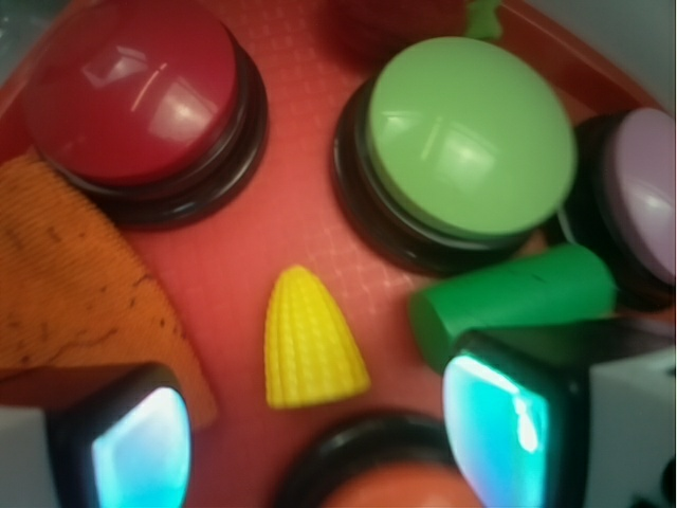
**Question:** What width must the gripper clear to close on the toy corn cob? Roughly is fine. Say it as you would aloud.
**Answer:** one inch

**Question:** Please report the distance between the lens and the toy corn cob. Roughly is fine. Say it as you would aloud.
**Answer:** four inches

